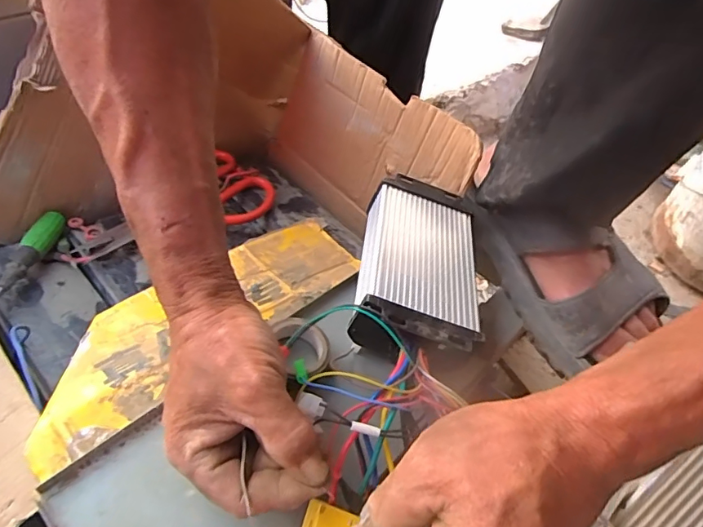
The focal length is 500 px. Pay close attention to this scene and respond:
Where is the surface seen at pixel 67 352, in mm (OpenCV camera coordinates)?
(-224, 70, 380)

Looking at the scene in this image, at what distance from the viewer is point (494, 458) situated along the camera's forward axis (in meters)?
0.210

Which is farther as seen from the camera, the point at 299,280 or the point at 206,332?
the point at 299,280

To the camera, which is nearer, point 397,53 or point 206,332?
point 206,332

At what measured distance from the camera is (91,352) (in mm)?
346

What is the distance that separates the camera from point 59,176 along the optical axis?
1.475 ft

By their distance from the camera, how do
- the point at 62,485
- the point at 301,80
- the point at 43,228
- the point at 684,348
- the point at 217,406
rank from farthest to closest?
the point at 301,80 → the point at 43,228 → the point at 62,485 → the point at 217,406 → the point at 684,348

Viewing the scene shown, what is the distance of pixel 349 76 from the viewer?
19.91 inches

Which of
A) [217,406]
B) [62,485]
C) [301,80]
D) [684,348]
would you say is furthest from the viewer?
[301,80]

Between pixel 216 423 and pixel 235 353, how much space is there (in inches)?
1.50

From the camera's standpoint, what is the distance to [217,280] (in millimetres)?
282

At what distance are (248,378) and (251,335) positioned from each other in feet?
0.081

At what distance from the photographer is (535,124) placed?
0.374 metres

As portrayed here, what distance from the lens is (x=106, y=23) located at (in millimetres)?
254

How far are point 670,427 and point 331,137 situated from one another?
42.6 centimetres

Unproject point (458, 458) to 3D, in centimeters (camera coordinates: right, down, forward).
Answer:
(4.4, 8.2, 21.4)

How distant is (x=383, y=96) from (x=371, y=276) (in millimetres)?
192

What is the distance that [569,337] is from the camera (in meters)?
0.423

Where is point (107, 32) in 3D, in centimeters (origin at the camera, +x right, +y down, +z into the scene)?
(-12.9, -12.2, 25.5)

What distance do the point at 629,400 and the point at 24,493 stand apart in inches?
12.87

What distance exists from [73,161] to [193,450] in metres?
0.331

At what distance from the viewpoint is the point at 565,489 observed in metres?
0.208
